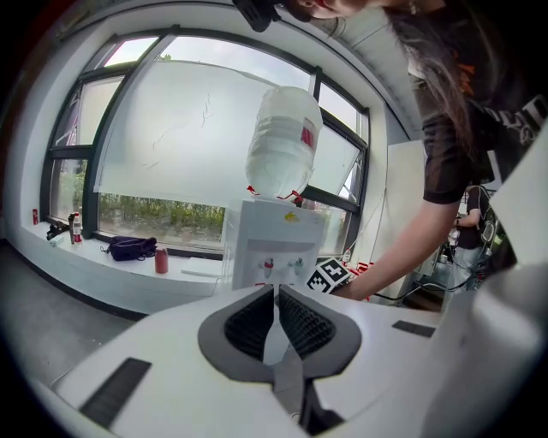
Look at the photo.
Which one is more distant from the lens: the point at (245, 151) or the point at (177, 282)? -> The point at (245, 151).
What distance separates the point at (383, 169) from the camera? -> About 47.0 in.
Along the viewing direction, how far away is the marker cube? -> About 10.3 in.
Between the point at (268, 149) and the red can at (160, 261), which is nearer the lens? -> The point at (268, 149).
